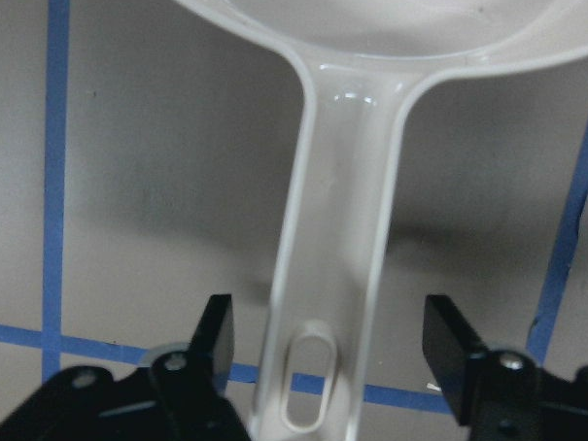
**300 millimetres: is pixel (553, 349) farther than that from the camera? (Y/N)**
N

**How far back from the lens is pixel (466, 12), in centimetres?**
18.9 centimetres

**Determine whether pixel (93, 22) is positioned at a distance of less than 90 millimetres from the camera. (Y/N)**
N

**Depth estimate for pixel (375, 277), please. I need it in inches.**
6.2 inches

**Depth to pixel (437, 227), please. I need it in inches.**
8.0 inches

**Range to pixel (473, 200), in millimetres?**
201 millimetres

